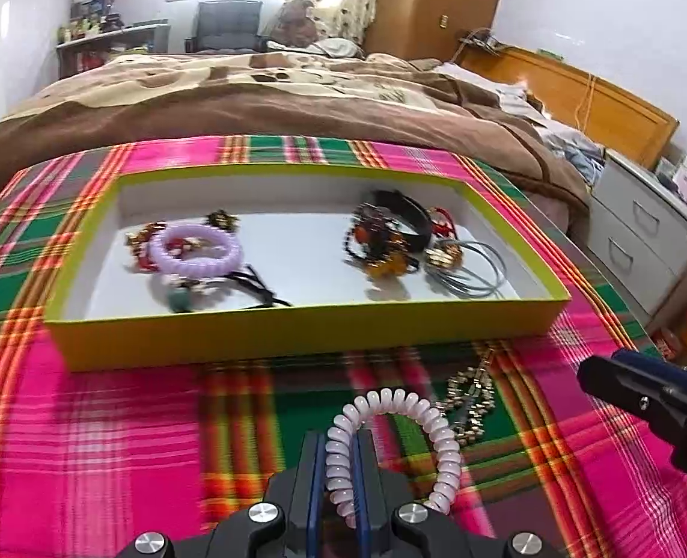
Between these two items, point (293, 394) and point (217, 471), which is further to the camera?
point (293, 394)

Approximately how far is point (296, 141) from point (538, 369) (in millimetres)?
336

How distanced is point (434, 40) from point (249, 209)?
2.287 meters

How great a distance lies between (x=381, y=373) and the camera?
0.170 m

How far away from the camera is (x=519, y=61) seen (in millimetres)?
1604

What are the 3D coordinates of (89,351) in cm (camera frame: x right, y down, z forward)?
(-11.0, 2.6, 13.0)

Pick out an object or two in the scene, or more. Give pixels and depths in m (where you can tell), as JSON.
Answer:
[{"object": "white coil bracelet", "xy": [429, 424]}, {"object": "tray", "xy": [309, 337], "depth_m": 0.160}]

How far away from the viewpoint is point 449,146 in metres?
0.785

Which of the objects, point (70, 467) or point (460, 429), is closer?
point (70, 467)

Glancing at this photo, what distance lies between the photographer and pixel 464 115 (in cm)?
113.5

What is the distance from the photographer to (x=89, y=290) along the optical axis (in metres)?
0.170

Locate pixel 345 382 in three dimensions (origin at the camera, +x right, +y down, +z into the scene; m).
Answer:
(0.001, 0.047, 0.162)

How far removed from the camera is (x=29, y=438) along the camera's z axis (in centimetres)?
10.5

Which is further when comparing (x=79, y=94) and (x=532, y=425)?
(x=79, y=94)

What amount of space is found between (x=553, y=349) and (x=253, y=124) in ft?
2.147

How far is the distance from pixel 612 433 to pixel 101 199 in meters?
0.346

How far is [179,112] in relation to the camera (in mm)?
646

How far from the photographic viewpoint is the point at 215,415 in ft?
0.452
